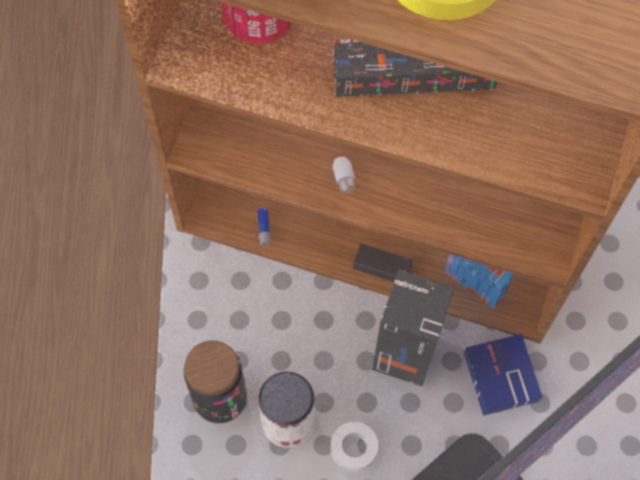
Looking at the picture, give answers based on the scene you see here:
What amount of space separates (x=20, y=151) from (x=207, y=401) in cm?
146.9

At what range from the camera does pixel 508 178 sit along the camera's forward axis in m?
1.189

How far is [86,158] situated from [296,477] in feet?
4.607

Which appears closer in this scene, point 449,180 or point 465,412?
point 449,180

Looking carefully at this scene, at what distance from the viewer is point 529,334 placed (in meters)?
1.541

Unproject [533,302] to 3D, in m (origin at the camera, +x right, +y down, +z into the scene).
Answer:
(0.281, 0.082, 1.558)

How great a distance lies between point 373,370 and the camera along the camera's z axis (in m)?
1.530

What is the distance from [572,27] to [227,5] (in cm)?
36.1

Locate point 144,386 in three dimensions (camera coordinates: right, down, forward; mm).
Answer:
(-369, 308, 2492)

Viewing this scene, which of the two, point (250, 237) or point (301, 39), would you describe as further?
point (250, 237)

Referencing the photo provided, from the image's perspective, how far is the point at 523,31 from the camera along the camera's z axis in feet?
3.362

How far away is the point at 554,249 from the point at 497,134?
22.3cm

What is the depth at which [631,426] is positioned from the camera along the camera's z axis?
1505mm

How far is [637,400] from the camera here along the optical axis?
59.76 inches

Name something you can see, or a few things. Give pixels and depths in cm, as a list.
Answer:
- box [479,279]: 151.2 cm

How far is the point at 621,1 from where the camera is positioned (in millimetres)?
1037

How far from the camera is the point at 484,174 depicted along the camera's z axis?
1.191 metres
